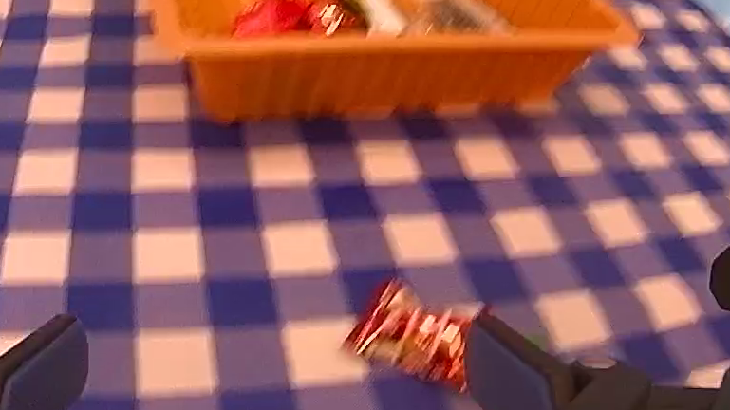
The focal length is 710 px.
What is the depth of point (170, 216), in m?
0.316
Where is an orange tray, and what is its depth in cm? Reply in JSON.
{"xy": [525, 85], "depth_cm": 40.1}
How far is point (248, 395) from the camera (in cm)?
24.7
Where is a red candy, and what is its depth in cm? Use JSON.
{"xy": [411, 337], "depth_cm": 25.8}
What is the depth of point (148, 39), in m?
0.429
